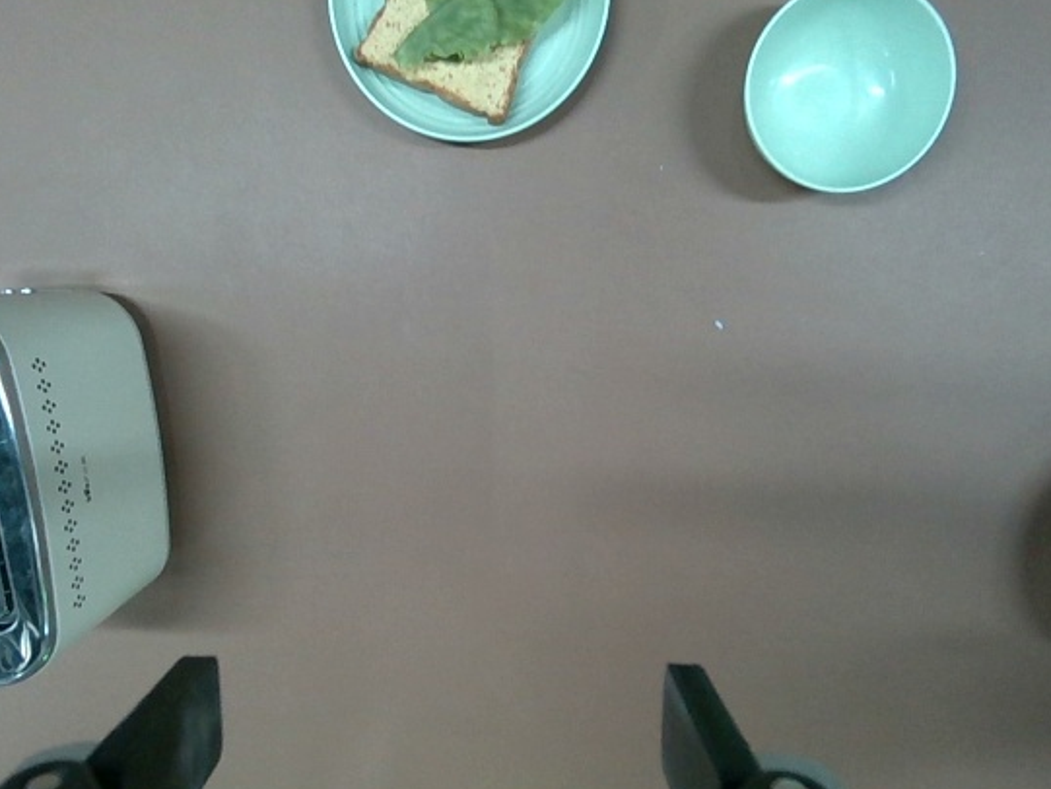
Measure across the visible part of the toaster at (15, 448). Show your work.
Real size ≈ 25.5 cm
Edge pixels: (15, 288), (15, 681)
Size in pixels = 681 - 288 = 393 px
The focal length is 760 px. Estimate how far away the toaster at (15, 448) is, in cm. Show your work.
Distance = focal length × real size / size in pixels = 760 × 25.5 / 393 = 49.3 cm
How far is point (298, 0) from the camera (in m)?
0.552
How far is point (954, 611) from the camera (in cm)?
60.3
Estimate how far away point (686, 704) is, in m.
0.132
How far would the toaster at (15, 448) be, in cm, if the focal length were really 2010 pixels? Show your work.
Distance = focal length × real size / size in pixels = 2010 × 25.5 / 393 = 130.4 cm
